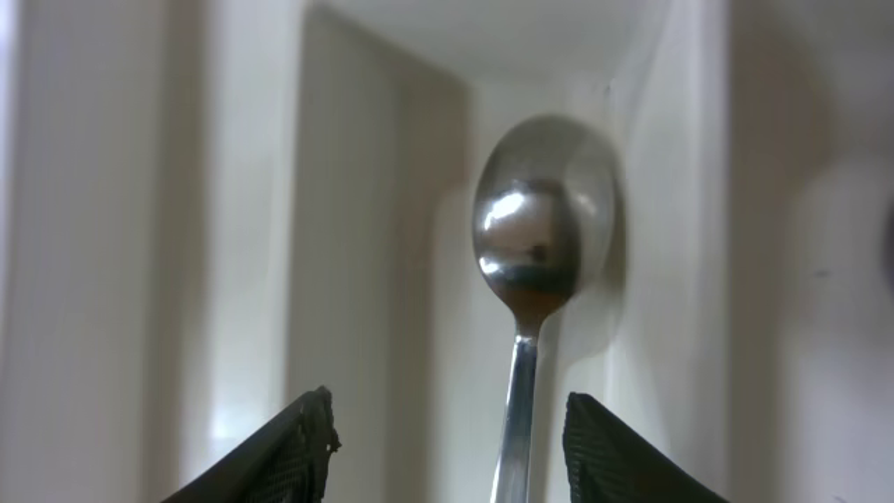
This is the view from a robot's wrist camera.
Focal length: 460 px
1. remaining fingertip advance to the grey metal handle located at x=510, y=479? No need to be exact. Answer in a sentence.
The gripper's remaining advance to be level with the grey metal handle located at x=510, y=479 is 0.03 m.
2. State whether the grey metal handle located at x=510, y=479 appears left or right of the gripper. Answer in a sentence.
Compared with the jaws, the grey metal handle located at x=510, y=479 is off to the right.
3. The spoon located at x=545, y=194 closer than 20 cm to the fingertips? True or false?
True
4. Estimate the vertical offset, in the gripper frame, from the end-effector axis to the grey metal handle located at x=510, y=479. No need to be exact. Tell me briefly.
You'd move 0.06 m down.
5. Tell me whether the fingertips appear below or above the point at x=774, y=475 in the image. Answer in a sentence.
In the image, the fingertips are above the point at x=774, y=475.
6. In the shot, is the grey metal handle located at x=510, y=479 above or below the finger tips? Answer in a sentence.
The grey metal handle located at x=510, y=479 appears below the finger tips in the shot.
